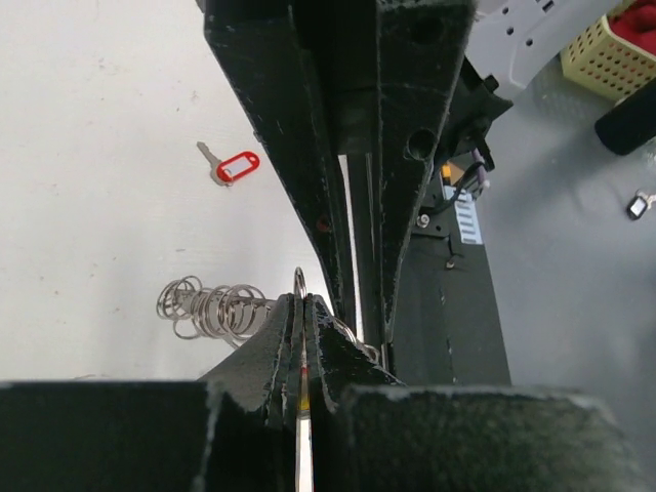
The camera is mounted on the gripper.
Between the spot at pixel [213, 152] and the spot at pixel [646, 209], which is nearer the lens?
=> the spot at pixel [213, 152]
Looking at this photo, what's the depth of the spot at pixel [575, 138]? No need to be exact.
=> 26 inches
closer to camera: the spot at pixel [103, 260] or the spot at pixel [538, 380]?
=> the spot at pixel [103, 260]
